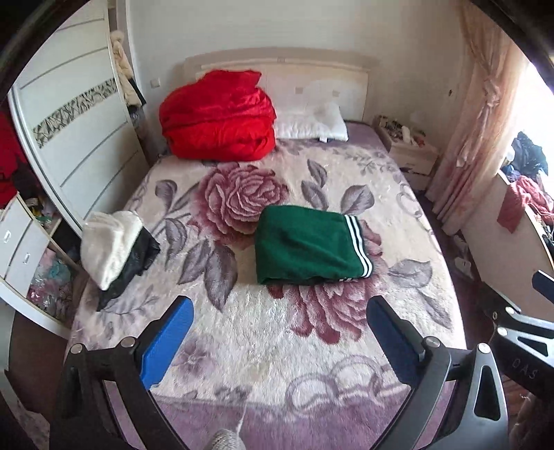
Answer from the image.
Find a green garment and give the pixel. (305, 246)
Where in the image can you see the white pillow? (312, 125)
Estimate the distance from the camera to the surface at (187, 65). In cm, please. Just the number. 109.7
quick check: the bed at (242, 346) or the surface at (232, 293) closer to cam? bed at (242, 346)
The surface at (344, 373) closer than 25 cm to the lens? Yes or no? no
